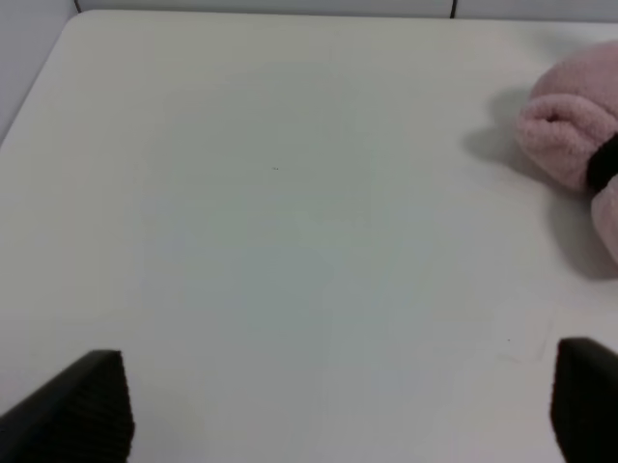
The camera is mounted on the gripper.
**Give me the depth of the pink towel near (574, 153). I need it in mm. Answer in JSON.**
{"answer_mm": 453}

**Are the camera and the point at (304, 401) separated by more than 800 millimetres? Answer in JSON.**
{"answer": false}

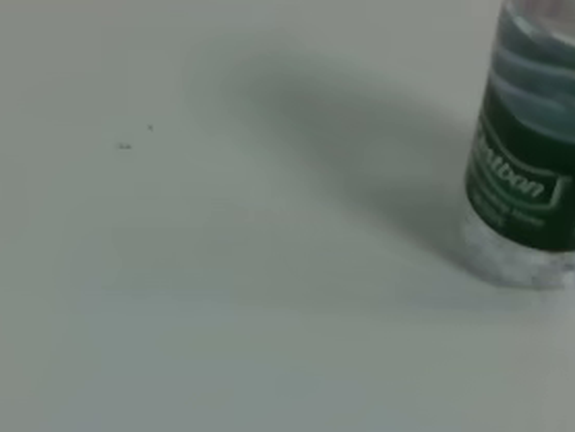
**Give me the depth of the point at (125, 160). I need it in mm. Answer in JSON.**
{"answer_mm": 500}

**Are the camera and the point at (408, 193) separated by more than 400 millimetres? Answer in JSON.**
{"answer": true}

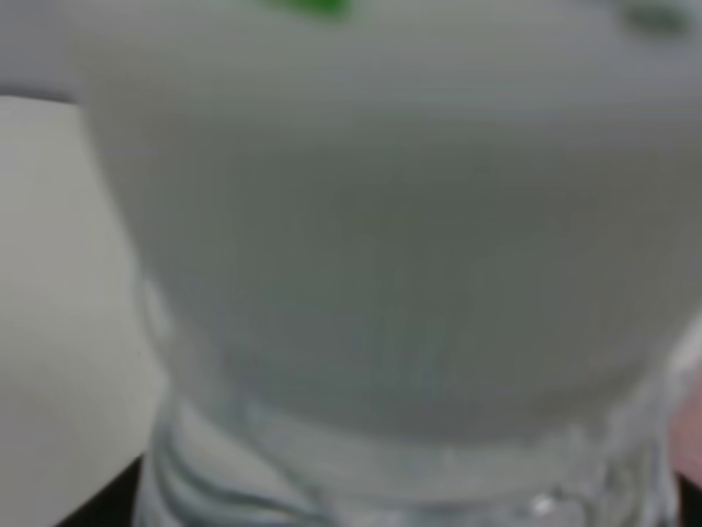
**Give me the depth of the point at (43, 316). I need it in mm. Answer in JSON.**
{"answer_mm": 276}

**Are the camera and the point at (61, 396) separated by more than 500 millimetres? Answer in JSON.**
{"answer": false}

